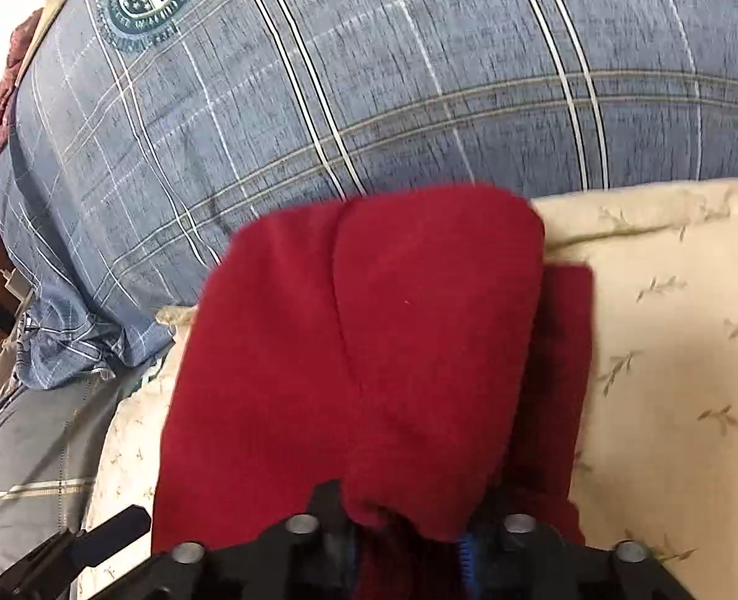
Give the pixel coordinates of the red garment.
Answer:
(361,351)

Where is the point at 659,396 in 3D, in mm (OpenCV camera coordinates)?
(110, 33, 110)

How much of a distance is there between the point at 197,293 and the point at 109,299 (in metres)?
0.166

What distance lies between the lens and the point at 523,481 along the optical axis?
108mm

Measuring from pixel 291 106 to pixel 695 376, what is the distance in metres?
0.269

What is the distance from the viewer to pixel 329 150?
0.776 feet

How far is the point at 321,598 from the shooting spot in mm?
60

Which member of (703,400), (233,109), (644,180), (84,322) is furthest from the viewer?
(84,322)

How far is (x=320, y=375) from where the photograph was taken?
0.497 ft

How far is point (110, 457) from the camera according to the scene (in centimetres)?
31.0

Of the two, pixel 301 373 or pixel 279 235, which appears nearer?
pixel 301 373

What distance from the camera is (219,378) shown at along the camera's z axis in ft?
0.582

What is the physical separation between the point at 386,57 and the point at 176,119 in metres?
0.174

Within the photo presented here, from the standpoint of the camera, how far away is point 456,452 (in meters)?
0.082

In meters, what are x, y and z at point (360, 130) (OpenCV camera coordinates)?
(-0.008, -0.108, 0.225)

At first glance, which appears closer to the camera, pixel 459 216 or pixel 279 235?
pixel 459 216

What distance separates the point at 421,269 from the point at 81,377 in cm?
51.3

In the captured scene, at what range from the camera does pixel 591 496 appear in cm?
10.3
